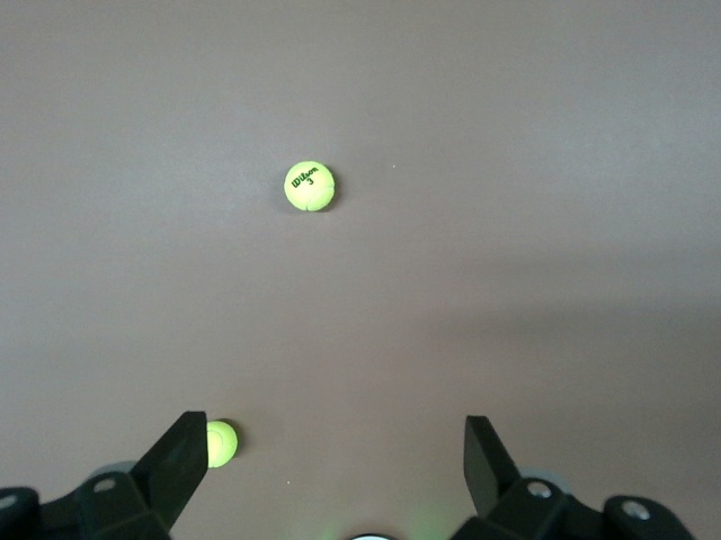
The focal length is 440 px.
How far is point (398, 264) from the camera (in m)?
0.66
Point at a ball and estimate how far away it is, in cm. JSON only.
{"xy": [309, 180], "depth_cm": 58.2}
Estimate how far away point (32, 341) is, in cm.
69.3
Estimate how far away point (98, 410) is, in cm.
70.7
